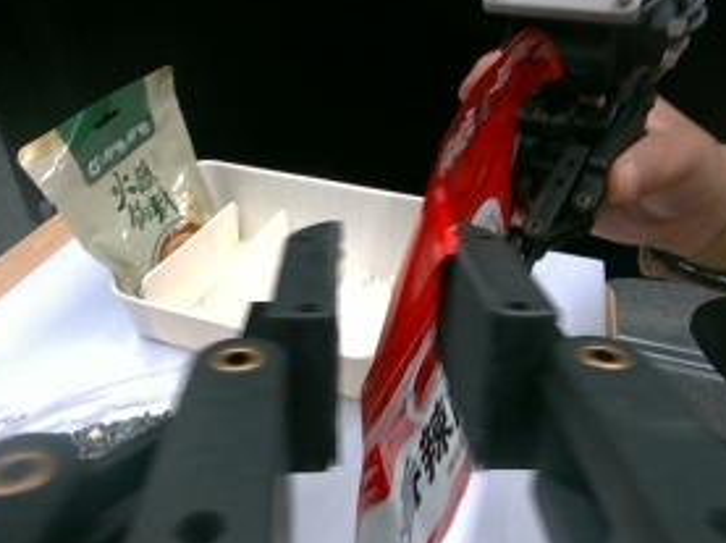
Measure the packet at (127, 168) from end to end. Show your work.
Physical size: about 12.0 cm
Edge pixels: (90, 108), (176, 246)
Apparent size = sqrt((176 - 90)^2 + (246 - 108)^2) = 163 px
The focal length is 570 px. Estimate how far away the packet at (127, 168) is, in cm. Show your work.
Distance from the camera = focal length * physical size / apparent size = 570 * 12.0 / 163 = 42.0 cm
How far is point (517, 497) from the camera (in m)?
0.346
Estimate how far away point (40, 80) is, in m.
1.318
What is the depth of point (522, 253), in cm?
22.9
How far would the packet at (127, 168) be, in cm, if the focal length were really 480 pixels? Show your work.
Distance from the camera = focal length * physical size / apparent size = 480 * 12.0 / 163 = 35.3 cm
